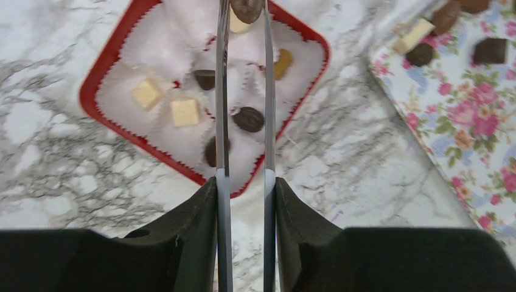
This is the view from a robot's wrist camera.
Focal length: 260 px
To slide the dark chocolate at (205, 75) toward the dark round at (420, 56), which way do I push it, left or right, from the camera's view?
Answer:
Right
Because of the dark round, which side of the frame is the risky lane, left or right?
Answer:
Right
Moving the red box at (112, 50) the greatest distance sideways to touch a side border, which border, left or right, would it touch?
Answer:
Right
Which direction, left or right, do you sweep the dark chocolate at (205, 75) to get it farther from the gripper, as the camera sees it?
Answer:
Left
